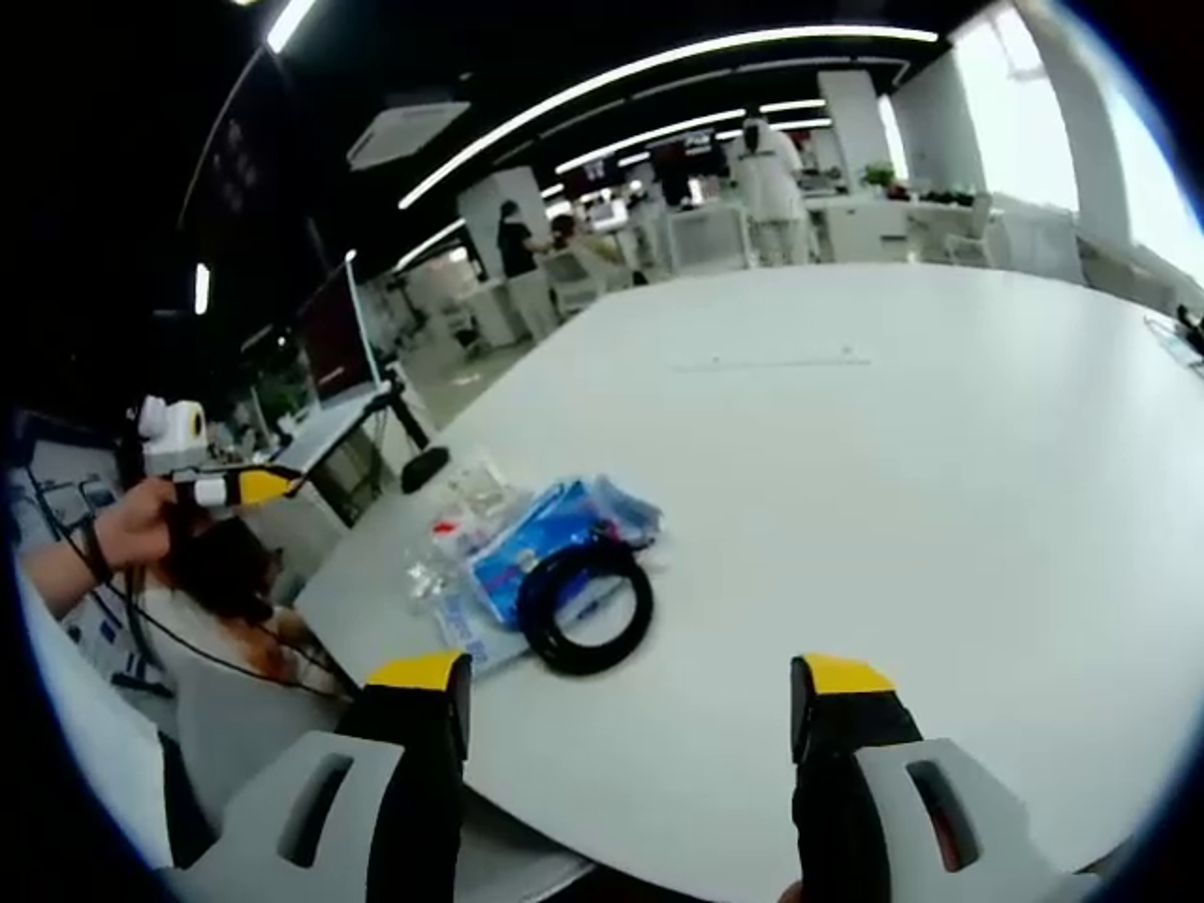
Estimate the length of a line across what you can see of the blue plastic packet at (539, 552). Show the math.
Real size ~ 15.7 cm
Endpoints: (476, 593), (630, 495)
Size in the image = sqrt((630 - 476)**2 + (593 - 495)**2) = 183 px
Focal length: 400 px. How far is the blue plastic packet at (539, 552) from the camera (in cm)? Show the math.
Distance from the camera = focal length * real size / size in the image = 400 * 15.7 / 183 = 34.3 cm
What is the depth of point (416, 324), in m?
4.268
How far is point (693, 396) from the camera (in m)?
0.510
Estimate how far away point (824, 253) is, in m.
2.456
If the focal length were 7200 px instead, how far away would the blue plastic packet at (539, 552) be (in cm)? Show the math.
Distance from the camera = focal length * real size / size in the image = 7200 * 15.7 / 183 = 617.7 cm
